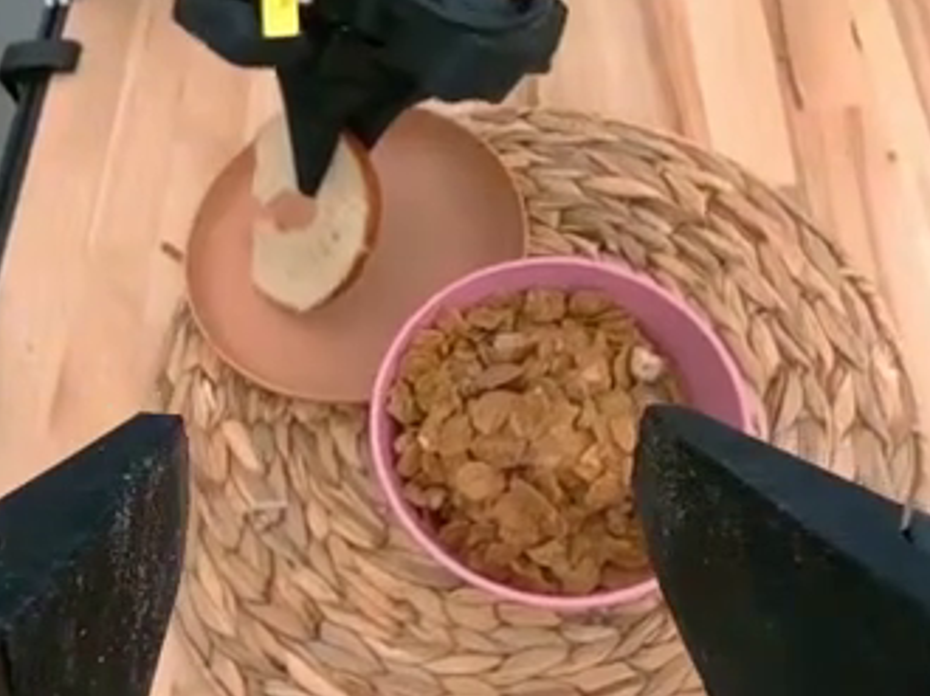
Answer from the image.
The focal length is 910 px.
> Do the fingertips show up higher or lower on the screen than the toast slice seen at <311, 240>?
Lower
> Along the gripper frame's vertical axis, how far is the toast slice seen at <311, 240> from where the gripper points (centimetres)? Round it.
down 9
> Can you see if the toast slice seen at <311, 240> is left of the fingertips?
Yes
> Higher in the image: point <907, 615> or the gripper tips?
The gripper tips
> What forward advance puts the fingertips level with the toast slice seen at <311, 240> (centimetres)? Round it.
36
